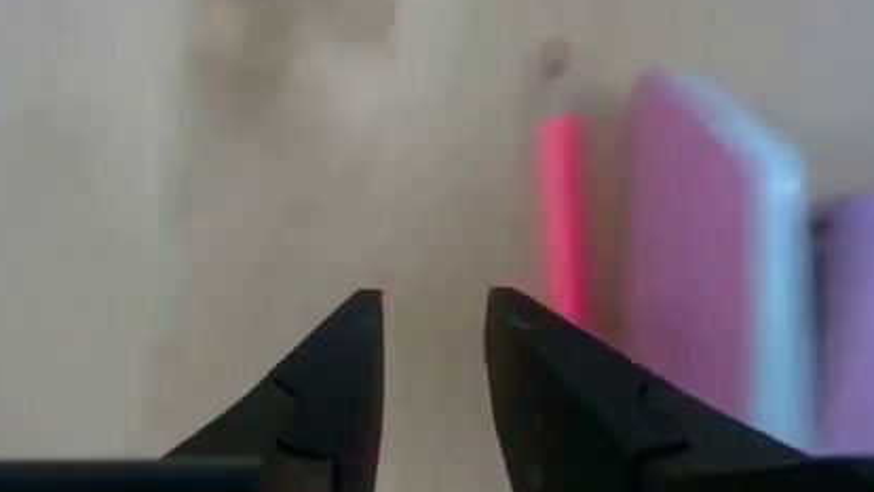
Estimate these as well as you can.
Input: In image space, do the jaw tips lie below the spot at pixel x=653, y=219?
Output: yes
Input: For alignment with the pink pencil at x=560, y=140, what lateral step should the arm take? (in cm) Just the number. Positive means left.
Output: -2.8
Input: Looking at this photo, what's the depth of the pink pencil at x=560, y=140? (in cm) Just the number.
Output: 13.6
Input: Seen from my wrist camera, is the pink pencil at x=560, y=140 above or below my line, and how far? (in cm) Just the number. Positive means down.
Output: -2.2
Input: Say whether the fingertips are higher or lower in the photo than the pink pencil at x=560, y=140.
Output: lower
